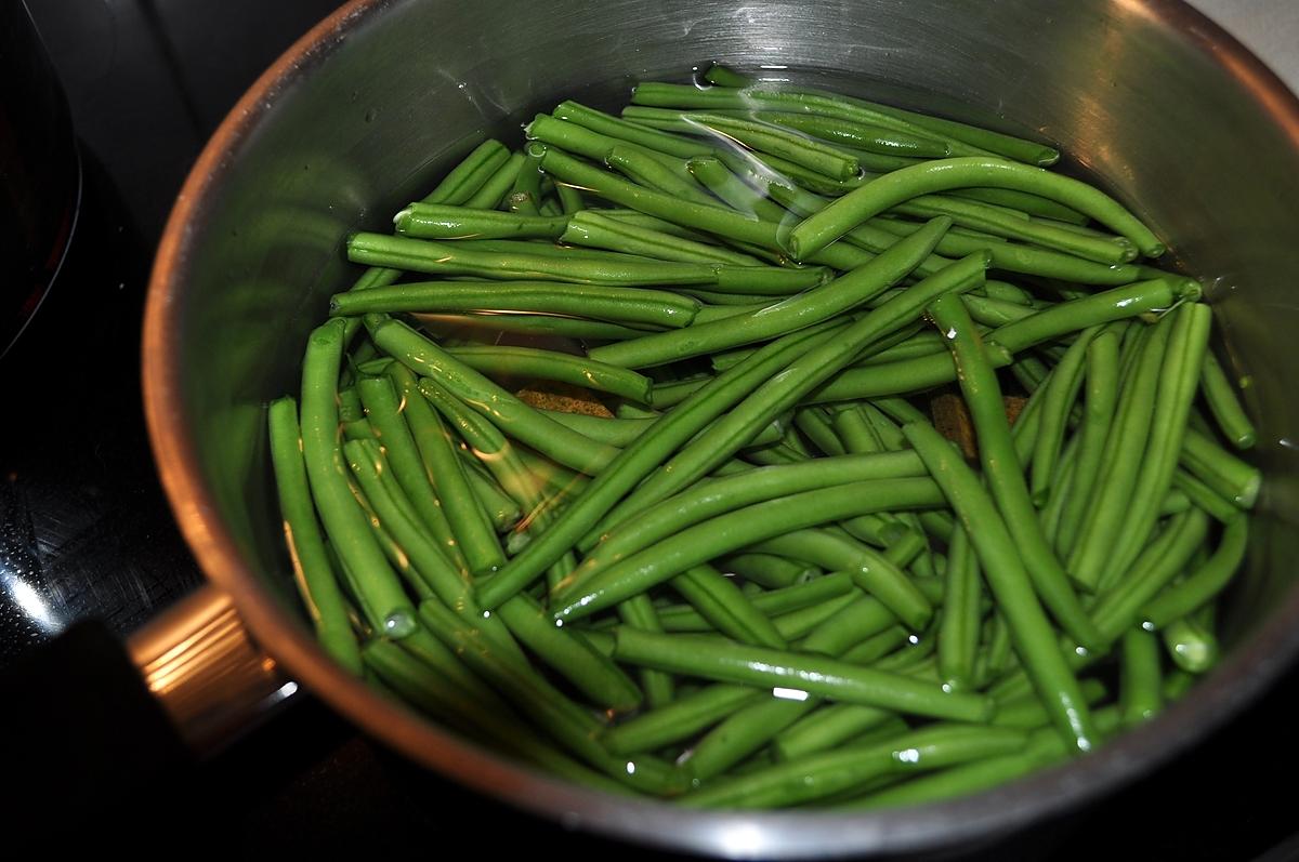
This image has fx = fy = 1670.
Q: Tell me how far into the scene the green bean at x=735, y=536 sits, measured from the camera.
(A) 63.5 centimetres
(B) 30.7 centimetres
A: B
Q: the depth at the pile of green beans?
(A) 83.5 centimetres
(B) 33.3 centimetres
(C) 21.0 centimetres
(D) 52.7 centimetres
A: B
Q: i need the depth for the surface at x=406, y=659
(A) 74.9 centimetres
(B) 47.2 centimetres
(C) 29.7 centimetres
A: C
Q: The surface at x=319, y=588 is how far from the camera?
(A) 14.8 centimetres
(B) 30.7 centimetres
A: B
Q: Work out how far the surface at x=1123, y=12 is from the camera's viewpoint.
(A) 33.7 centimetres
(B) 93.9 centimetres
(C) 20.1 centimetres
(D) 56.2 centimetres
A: A
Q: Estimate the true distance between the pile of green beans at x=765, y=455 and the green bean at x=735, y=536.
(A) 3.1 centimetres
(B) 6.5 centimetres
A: A
